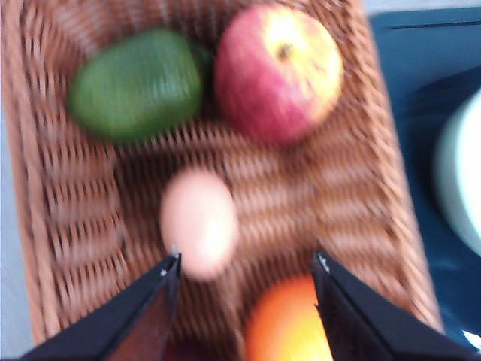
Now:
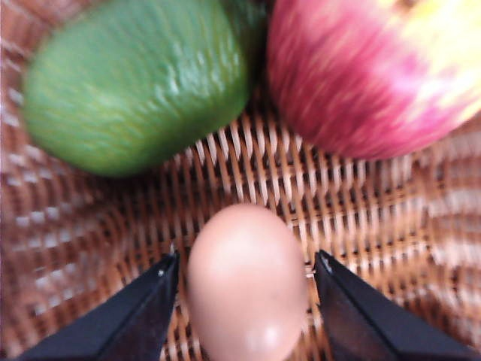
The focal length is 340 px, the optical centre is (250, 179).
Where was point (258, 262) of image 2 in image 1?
[207, 196]
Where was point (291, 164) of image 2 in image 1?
[230, 154]
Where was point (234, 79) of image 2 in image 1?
[196, 93]
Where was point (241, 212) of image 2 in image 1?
[197, 172]
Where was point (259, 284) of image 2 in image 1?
[207, 209]
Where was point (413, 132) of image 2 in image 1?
[284, 120]
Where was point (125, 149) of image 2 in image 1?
[133, 126]
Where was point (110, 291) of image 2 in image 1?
[108, 227]
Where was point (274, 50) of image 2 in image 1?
[218, 79]
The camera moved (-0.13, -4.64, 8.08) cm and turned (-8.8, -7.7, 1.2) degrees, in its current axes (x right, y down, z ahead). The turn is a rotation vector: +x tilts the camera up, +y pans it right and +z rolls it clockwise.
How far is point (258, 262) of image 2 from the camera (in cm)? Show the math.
Match in image 1: (207, 196)
Lens distortion: small
Without the rotation = (207, 196) rotated by (8.8, 7.7, -1.2) degrees = (253, 144)
Parallax in y = 144 − 262 = -118 px
Pixels from centre = 144 − 179 = -35 px
Depth = (focal length × move down − pixels from centre × move ahead) / parallax = (340 × (-4.64) − (-35) × 8.08) / (-118) = (-1577.6 − (-282.8)) / (-118) = -1294.8 / (-118) = 11.0 cm
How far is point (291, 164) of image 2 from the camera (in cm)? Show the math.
Match in image 1: (230, 154)
Lens distortion: small
Without the rotation = (230, 154) rotated by (8.8, 7.7, -1.2) degrees = (275, 100)
Parallax in y = 100 − 164 = -64 px
Pixels from centre = 100 − 179 = -79 px
Depth = (focal length × move down − pixels from centre × move ahead) / parallax = (340 × (-4.64) − (-79) × 8.08) / (-64) = (-1577.6 − (-638.32)) / (-64) = -939.28 / (-64) = 14.7 cm
